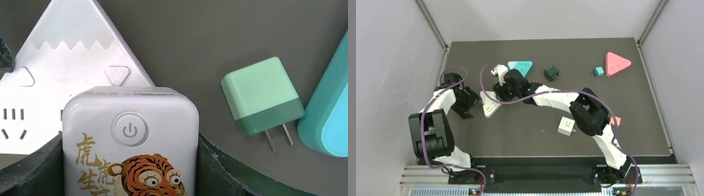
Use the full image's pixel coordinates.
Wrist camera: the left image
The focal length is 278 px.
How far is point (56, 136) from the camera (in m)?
0.131
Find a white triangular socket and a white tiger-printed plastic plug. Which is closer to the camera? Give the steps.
White triangular socket: at (55, 86), depth ~ 18.1 cm
White tiger-printed plastic plug: at (130, 139), depth ~ 11.0 cm
Compare the depths: 11.0 < 18.1
Closer to the camera: white tiger-printed plastic plug
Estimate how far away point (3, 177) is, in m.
0.085
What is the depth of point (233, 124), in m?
0.207
